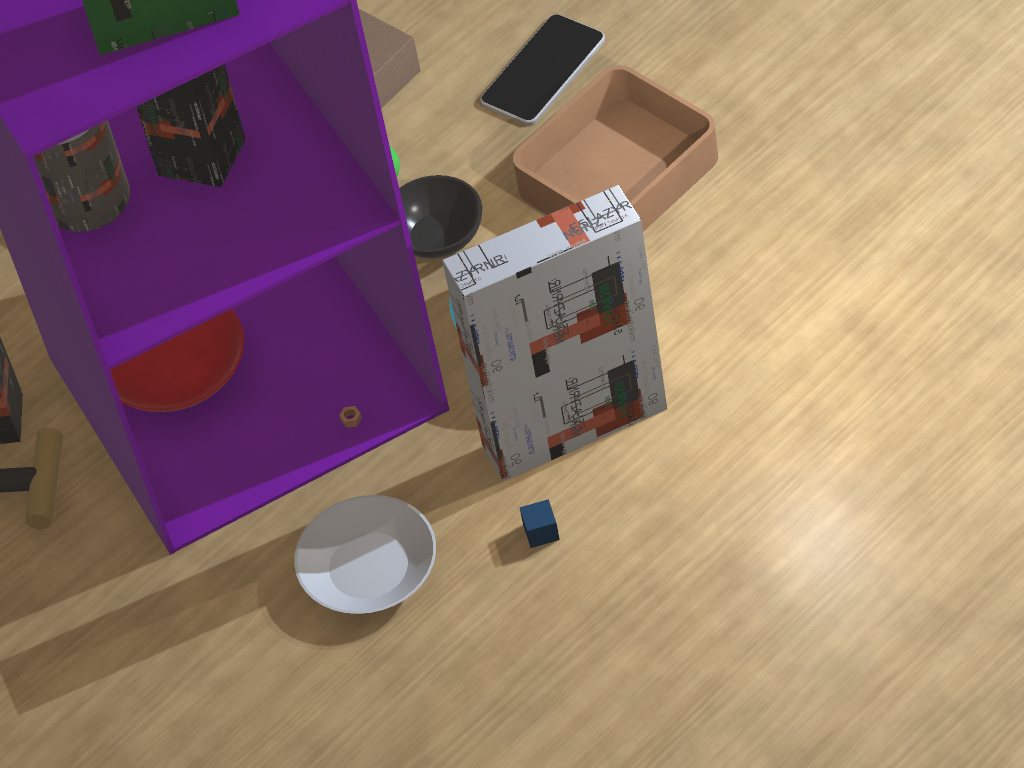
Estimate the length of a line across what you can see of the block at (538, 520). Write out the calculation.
Actual size ≈ 4.2 cm
Edges: (533, 503), (545, 543)
Size in pixels = √((545 - 533)² + (543 - 503)²) = 42 px
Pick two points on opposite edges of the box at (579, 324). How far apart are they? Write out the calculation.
Actual size ≈ 19.5 cm
Edges: (467, 372), (651, 294)
Size in pixels = √((651 - 467)² + (372 - 294)²) = 200 px
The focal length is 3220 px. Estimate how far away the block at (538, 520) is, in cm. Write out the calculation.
Depth = focal length × actual size / size in pixels = 3220 × 4.2 / 42 = 322.0 cm
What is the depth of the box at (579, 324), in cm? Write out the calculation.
Depth = focal length × actual size / size in pixels = 3220 × 19.5 / 200 = 313.9 cm
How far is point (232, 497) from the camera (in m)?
3.28
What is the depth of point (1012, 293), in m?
3.33
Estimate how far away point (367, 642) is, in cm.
316.1
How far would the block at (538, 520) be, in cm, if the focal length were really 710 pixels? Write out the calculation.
Depth = focal length × actual size / size in pixels = 710 × 4.2 / 42 = 71.0 cm
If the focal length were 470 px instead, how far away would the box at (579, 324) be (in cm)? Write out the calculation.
Depth = focal length × actual size / size in pixels = 470 × 19.5 / 200 = 45.8 cm
